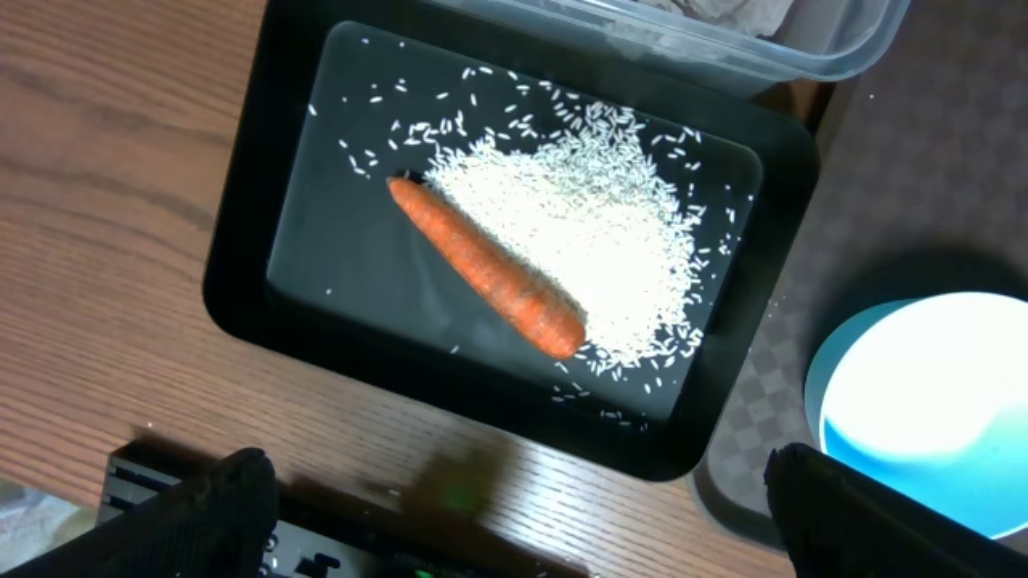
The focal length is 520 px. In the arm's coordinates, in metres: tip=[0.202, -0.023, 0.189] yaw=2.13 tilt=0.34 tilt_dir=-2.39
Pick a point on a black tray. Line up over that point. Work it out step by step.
Black tray: pixel (347, 329)
Spot straight below the gripper: (539, 317)
Offset right in the image ~ -0.112 m
Offset up in the image ~ -0.015 m
Image right, in the arm's axes = (cos(yaw), sin(yaw)) = (cos(2.13), sin(2.13)) = (-0.531, 0.848)
Image up, in the arm's axes = (-sin(yaw), cos(yaw)) = (-0.848, -0.531)
Move = offset right * image right + offset up * image up = -0.112 * (-0.531, 0.848) + (-0.015) * (-0.848, -0.531) = (0.072, -0.087) m
Target = tip + move = (0.202, -0.023) + (0.072, -0.087) = (0.274, -0.110) m
Distance to move = sqrt(0.072**2 + (-0.087)**2) = 0.113 m
Lined up before moving (within 0.02 m)? 0.113 >= 0.02, so no
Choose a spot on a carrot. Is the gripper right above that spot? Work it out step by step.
Carrot: pixel (526, 302)
Spot straight below the gripper: (539, 317)
Offset right in the image ~ -0.007 m
Offset up in the image ~ 0.008 m
Image right, in the arm's axes = (cos(yaw), sin(yaw)) = (cos(2.13), sin(2.13)) = (-0.531, 0.848)
Image up, in the arm's axes = (-sin(yaw), cos(yaw)) = (-0.848, -0.531)
Move = offset right * image right + offset up * image up = -0.007 * (-0.531, 0.848) + 0.008 * (-0.848, -0.531) = (-0.003, -0.010) m
Target = tip + move = (0.202, -0.023) + (-0.003, -0.010) = (0.199, -0.033) m
Distance to move = sqrt((-0.003)**2 + (-0.010)**2) = 0.010 m
Lined up (within 0.02 m)? 0.010 < 0.02, so yes
